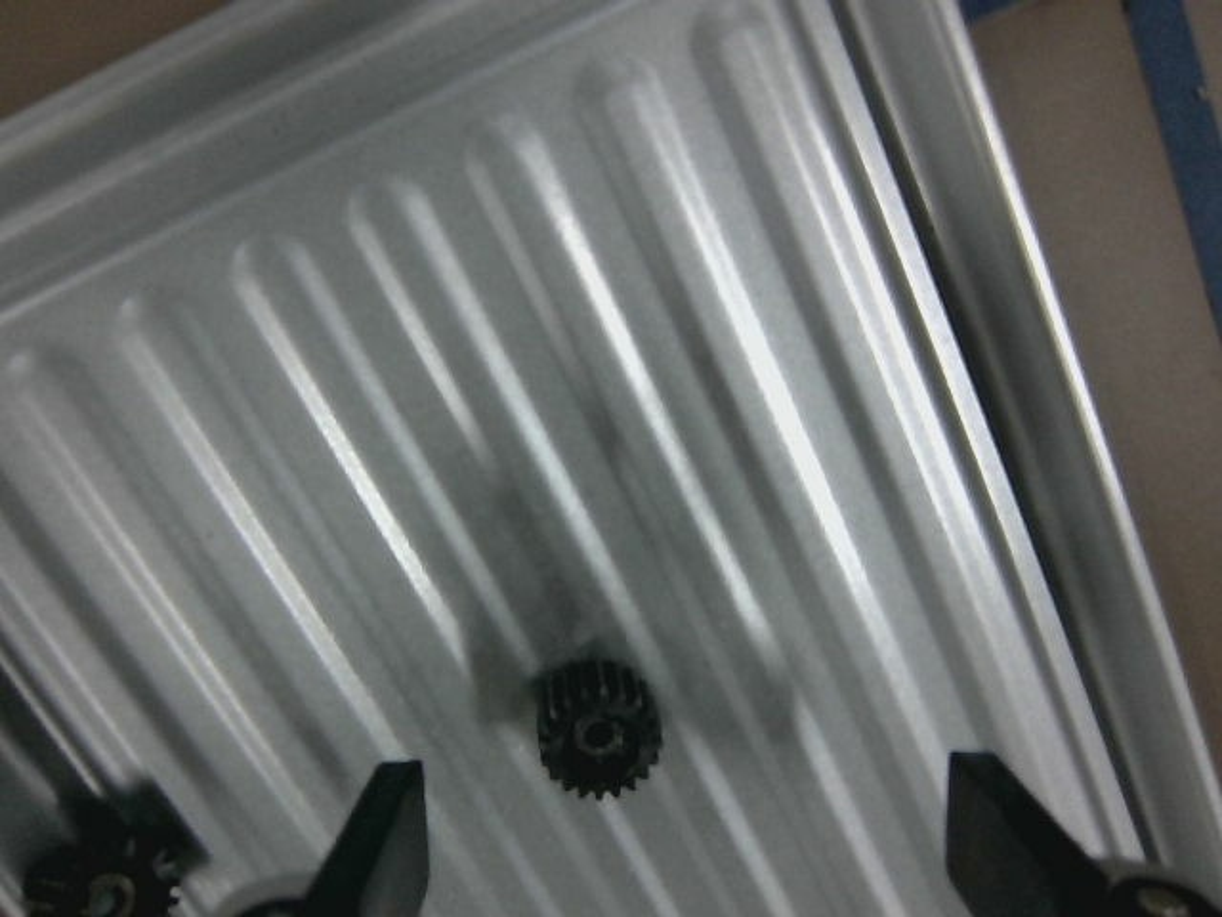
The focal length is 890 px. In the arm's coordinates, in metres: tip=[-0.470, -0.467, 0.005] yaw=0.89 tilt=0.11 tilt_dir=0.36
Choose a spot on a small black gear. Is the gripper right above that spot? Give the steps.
Small black gear: pixel (600, 726)
Going straight down, the gripper lands at: (674, 759)
Offset right in the image ≈ -0.014 m
Offset up in the image ≈ 0.012 m
Image right, in the arm's axes = (cos(yaw), sin(yaw)) = (cos(0.89), sin(0.89)) = (0.629, 0.777)
Image up, in the arm's axes = (-sin(yaw), cos(yaw)) = (-0.777, 0.629)
Move = offset right × image right + offset up × image up = -0.014 × (0.629, 0.777) + 0.012 × (-0.777, 0.629) = (-0.018, -0.003) m
Goal = tip + move = (-0.470, -0.467) + (-0.018, -0.003) = (-0.488, -0.470) m
Length of the move = √((-0.018)² + (-0.003)²) = 0.018 m
Lined up (within 0.02 m)? 0.018 < 0.02, so yes
